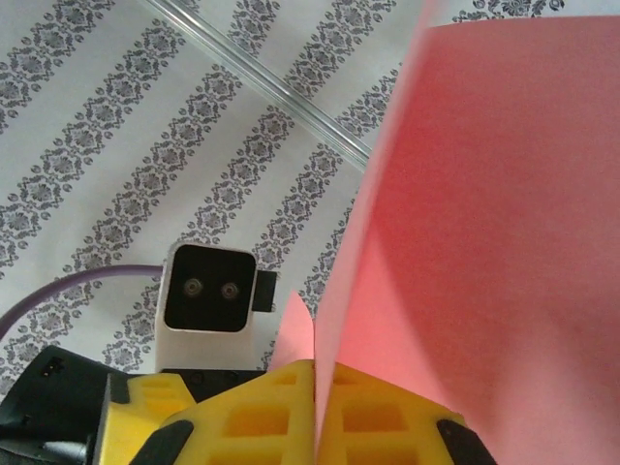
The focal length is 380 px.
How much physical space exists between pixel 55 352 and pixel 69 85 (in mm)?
627

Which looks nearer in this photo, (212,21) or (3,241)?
(3,241)

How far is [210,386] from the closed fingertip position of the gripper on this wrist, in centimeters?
10.3

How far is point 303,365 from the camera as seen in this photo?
0.282 ft

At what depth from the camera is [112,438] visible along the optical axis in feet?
0.363

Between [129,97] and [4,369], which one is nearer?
[4,369]

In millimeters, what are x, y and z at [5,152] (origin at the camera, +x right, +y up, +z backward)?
(-512, 141, -633)

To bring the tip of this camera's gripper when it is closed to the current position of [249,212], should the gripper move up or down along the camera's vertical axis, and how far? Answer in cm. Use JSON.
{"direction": "up", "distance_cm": 8.4}

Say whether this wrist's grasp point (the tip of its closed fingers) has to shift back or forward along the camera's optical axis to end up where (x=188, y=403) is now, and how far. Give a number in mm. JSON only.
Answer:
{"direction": "forward", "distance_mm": 38}

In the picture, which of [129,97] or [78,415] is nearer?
[78,415]

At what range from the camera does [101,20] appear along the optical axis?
2.287 feet

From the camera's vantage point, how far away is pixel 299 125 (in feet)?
2.718

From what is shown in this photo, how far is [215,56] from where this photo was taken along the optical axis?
762 mm

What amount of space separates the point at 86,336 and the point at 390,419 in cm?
73.3

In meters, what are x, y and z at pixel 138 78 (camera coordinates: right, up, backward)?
(-0.325, 0.298, -0.714)

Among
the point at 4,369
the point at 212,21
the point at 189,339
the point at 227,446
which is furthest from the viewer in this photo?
the point at 212,21

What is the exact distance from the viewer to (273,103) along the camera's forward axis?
0.809m

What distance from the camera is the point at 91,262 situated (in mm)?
673

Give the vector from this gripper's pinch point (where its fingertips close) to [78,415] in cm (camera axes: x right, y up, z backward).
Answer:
(-12.8, -6.3, -11.4)

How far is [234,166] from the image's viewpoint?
77.5cm

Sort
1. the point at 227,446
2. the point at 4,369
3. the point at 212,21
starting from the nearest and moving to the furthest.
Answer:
the point at 227,446 < the point at 4,369 < the point at 212,21

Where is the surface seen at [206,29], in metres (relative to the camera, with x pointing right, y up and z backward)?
(-0.202, 0.404, -0.737)

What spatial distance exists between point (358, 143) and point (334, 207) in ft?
0.496

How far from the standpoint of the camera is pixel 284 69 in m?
0.755

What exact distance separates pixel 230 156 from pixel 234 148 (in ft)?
0.063

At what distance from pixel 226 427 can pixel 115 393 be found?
0.272ft
